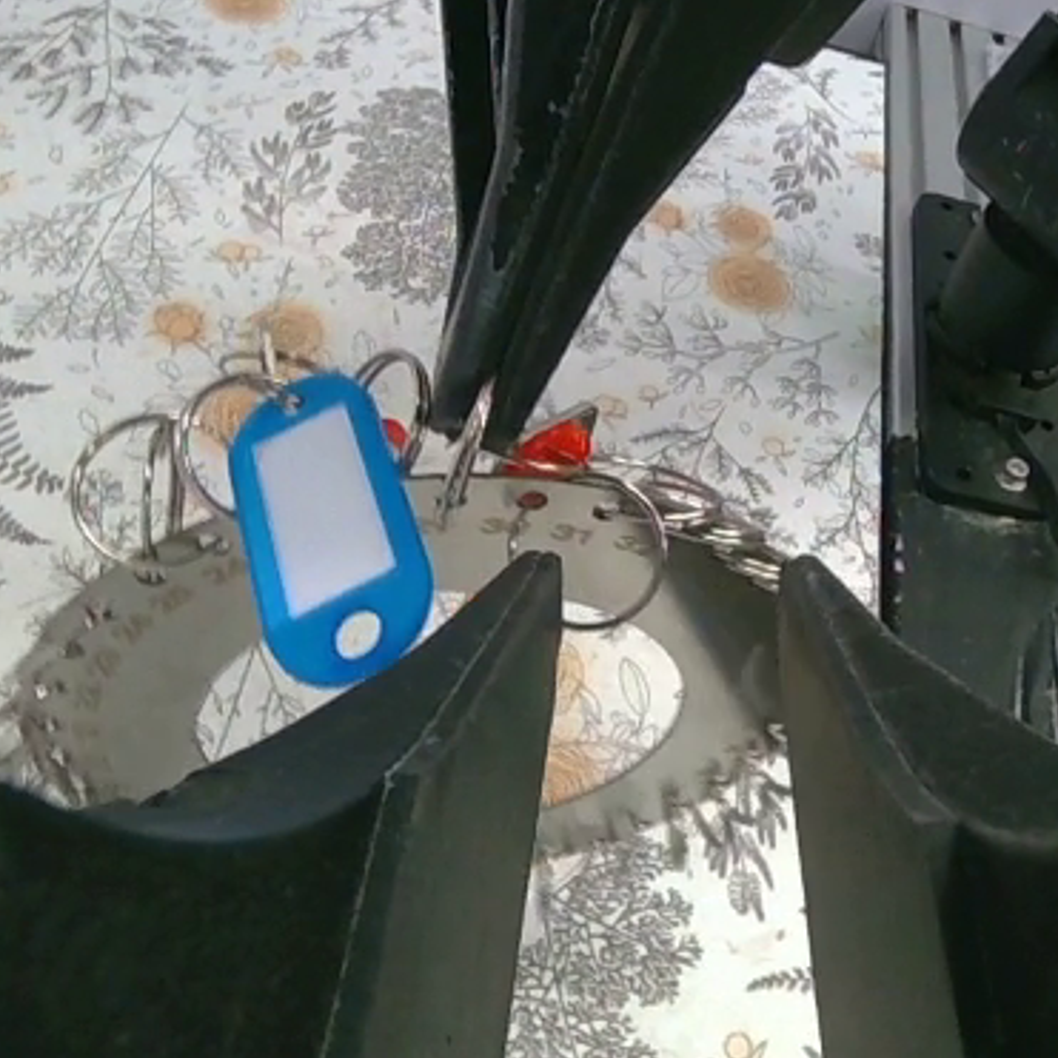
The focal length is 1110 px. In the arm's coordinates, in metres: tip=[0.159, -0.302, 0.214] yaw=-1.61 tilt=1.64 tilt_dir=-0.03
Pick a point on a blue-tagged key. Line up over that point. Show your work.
Blue-tagged key: at (337, 560)
Going straight down, the gripper lands at: (518, 1020)
Error right in the picture ≈ -0.042 m
Error up in the picture ≈ -0.006 m (measured parallel to the ground, though from here the point appears above the landing spot)
Picture right, in the arm's axes = (cos(yaw), sin(yaw)) = (cos(-1.61), sin(-1.61)) = (-0.039, -0.999)
Picture up, in the arm's axes = (-sin(yaw), cos(yaw)) = (0.999, -0.039)
Move = error right × picture right + error up × picture up = -0.042 × (-0.039, -0.999) + (-0.006) × (0.999, -0.039) = (-0.004, 0.042) m
Target = tip + move = (0.159, -0.302) + (-0.004, 0.042) = (0.155, -0.260) m
Length of the move = √((-0.004)² + 0.042²) = 0.042 m
Already lined up (within 0.02 m)? 0.042 ≥ 0.02, so no
